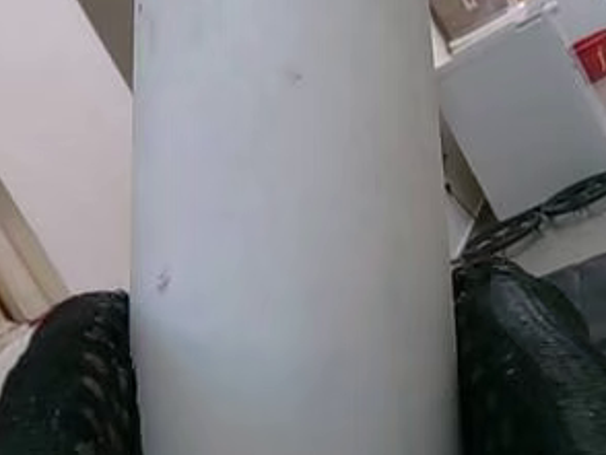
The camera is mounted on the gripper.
Input: What's the distance to the point at (192,163) from the camera position (cm)? A rough figure will do.
Output: 8 centimeters
Input: Need depth of the point at (120,451) from the camera. Measure in cm. A rough figure will do.
Output: 7 centimeters
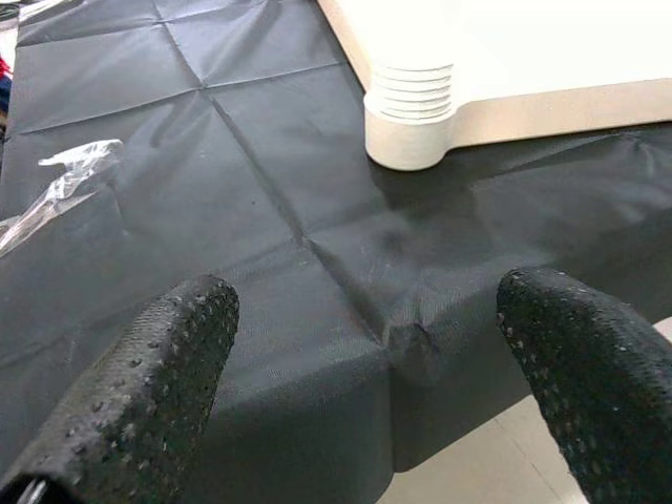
Input: What's the distance to the point at (615,124) from the camera position (cm)? A rough figure will do.
Output: 27 centimeters
Input: Need depth of the point at (580,399) from the camera. Measure in cm. A rough figure will do.
Output: 7 centimeters
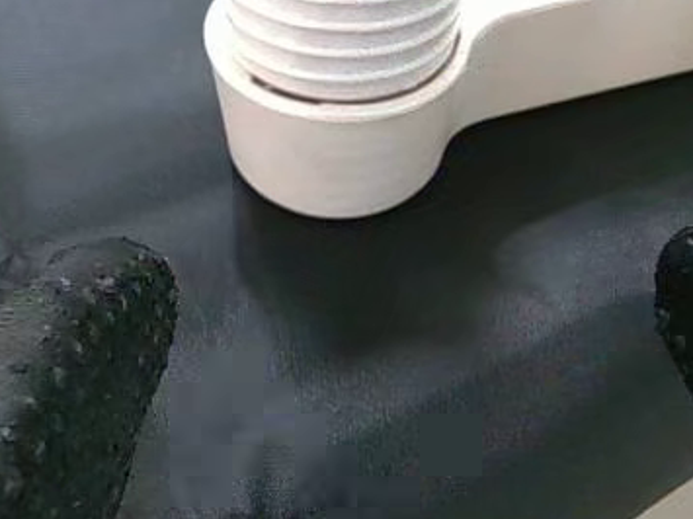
Input: What's the distance to the point at (172,186) from the camera position (cm)? A rough figure will do.
Output: 19 centimeters
Input: Need depth of the point at (354,424) from the camera. Measure in cm. A rough figure will do.
Output: 16 centimeters
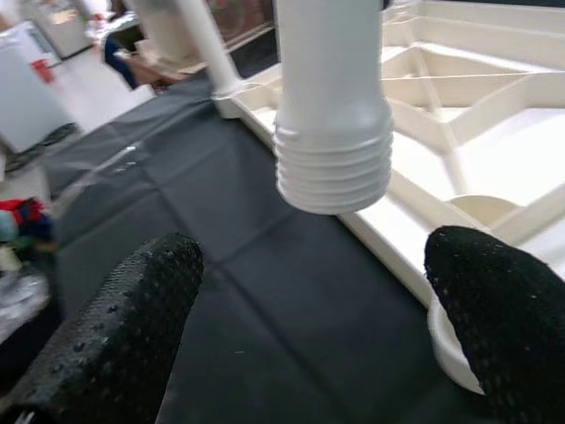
Input: What's the distance to the point at (538,349) from the camera position (cm)? A rough figure will do.
Output: 6 centimeters
Input: Need depth of the point at (494,336) from the camera. Measure in cm. A rough figure will do.
Output: 7 centimeters
